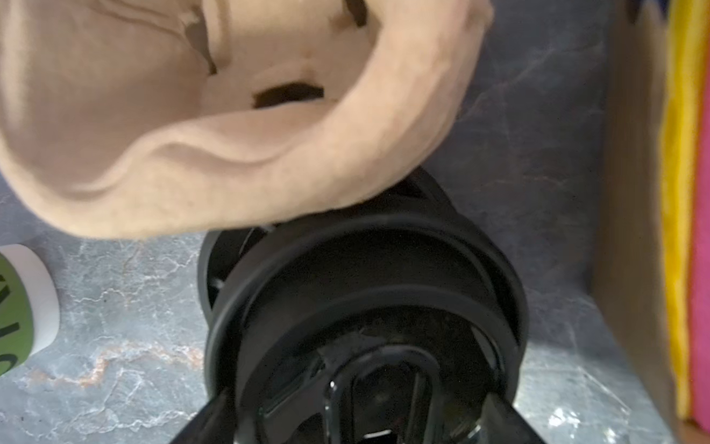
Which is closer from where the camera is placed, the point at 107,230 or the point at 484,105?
the point at 107,230

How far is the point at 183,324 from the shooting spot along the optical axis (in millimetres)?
171

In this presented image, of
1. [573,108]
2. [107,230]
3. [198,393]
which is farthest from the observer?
[198,393]

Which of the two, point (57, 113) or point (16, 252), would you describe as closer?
point (57, 113)

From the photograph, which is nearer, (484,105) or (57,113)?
(57,113)

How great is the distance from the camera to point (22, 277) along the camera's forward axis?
191 mm

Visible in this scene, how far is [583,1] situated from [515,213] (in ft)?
0.181

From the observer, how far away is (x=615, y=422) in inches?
4.31

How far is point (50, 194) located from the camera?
0.070 meters

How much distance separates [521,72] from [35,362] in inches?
11.83

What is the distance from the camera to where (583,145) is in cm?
10.0

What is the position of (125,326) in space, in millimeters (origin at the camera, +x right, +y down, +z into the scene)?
(-119, 50, 187)

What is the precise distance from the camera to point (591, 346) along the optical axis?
10.8 cm

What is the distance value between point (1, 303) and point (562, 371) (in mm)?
248

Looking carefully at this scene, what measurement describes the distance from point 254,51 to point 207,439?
91 mm

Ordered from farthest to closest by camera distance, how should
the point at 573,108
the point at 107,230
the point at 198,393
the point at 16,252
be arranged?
1. the point at 16,252
2. the point at 198,393
3. the point at 573,108
4. the point at 107,230

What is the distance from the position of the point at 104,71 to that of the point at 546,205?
0.395ft

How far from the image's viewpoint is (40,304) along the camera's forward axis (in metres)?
0.196

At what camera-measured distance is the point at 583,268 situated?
0.105m

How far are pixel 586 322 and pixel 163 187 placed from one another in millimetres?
115

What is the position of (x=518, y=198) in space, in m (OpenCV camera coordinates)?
(0.049, -0.007, 0.108)

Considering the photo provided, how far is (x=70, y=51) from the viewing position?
79mm

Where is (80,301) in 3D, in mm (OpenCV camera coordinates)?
(-149, 40, 198)
